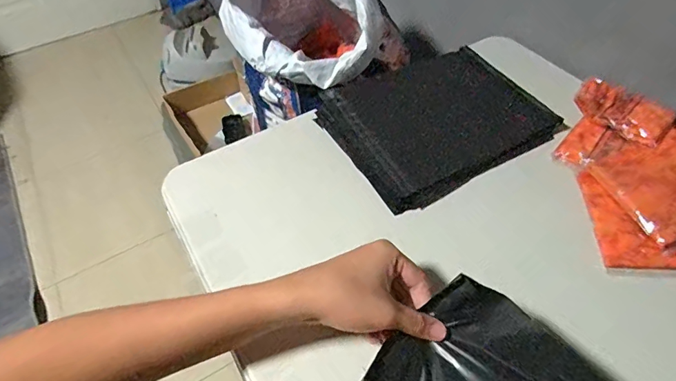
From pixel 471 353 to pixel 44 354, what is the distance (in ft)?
1.088

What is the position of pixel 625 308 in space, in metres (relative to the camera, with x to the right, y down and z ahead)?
(0.315, 0.129, 0.473)

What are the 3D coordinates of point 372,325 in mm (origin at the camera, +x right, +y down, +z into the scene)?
(28, 110, 354)

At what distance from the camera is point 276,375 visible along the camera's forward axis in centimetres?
37.1

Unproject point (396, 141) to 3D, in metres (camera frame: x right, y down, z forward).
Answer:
(0.075, -0.063, 0.550)

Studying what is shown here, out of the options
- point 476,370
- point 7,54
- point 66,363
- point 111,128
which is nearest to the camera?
point 66,363

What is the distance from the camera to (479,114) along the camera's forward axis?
0.561 meters

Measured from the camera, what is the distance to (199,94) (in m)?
1.159

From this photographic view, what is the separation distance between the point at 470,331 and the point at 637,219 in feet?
0.763

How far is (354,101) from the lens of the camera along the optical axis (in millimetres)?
593

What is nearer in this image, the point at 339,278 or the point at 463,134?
the point at 339,278

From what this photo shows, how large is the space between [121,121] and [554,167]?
5.677 feet

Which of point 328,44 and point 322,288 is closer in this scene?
point 322,288

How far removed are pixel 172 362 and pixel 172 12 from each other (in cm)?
240.4

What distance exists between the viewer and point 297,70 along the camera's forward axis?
2.019 ft

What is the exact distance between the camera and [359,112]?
1.897 feet

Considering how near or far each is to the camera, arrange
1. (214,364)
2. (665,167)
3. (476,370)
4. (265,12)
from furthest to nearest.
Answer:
(214,364) > (265,12) > (665,167) > (476,370)

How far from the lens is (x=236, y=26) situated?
0.657m

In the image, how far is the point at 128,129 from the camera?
1.755 m

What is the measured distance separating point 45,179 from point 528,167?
1.758 m

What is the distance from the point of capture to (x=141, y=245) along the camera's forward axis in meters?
1.406

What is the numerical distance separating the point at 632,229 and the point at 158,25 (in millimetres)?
2549

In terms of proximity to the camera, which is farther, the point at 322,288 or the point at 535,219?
the point at 535,219
